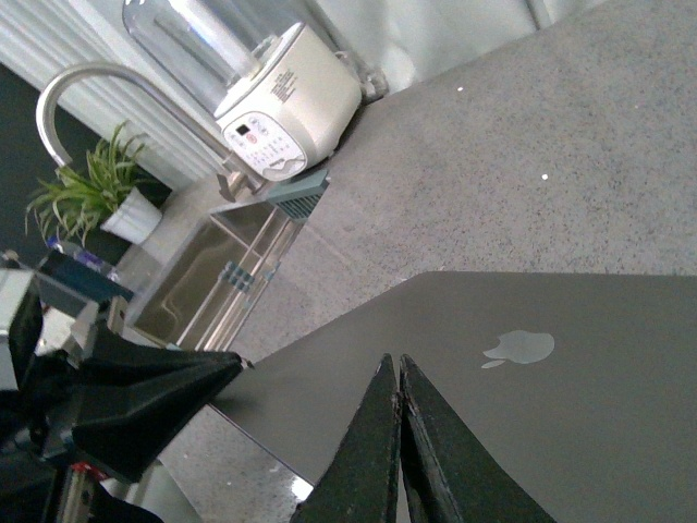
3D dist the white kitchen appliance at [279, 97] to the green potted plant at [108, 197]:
104.1 centimetres
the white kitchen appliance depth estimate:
65.6 centimetres
